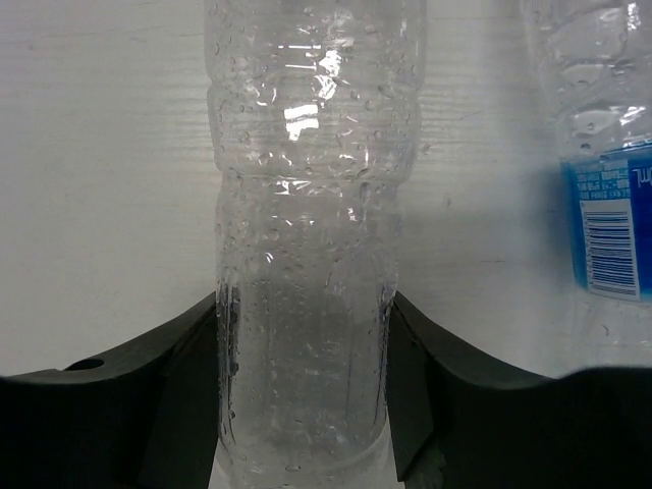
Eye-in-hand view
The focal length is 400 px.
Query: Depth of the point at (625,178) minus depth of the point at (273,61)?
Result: -3.8 cm
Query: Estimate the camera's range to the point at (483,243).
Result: 16.4 cm
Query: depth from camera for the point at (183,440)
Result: 9.0 cm
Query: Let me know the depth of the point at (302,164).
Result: 14.9 cm
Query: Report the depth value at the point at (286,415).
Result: 15.1 cm
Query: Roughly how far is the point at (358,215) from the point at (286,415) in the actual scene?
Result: 8.0 cm
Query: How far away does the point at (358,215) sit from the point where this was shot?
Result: 15.0 cm
